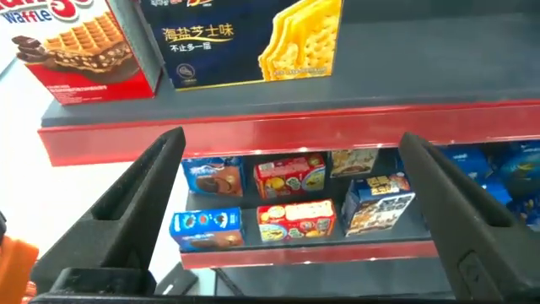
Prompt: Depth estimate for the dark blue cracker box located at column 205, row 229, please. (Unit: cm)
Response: The camera is 51.9 centimetres from the dark blue cracker box located at column 205, row 229.

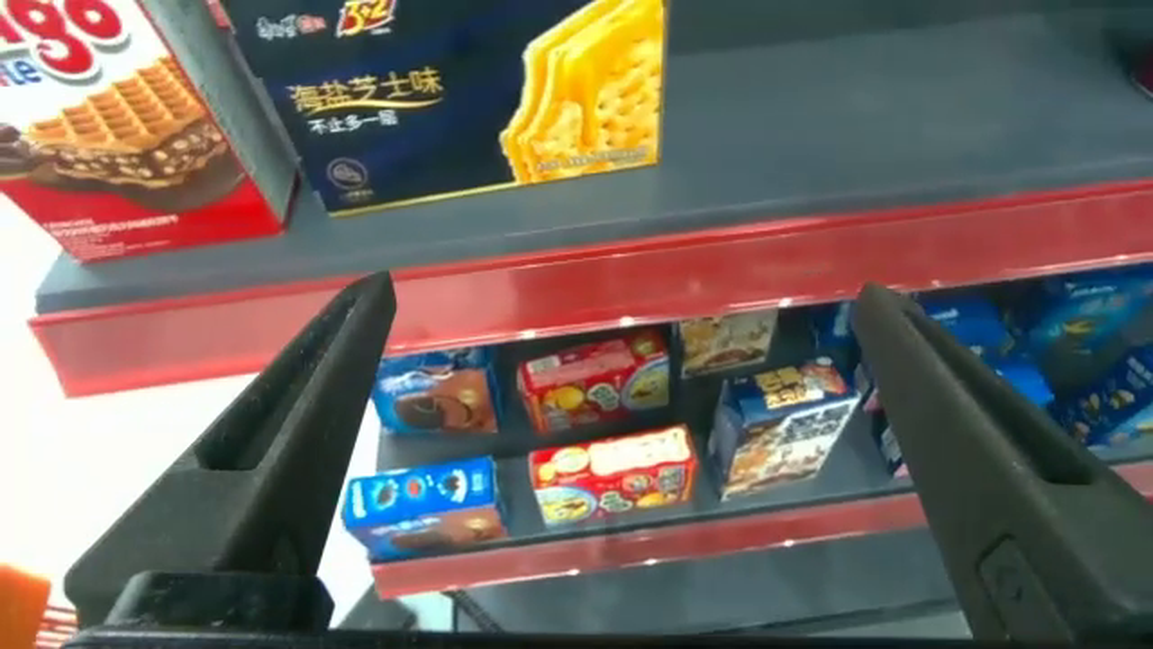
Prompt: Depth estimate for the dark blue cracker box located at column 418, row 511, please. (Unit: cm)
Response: The camera is 51.4 centimetres from the dark blue cracker box located at column 418, row 511.

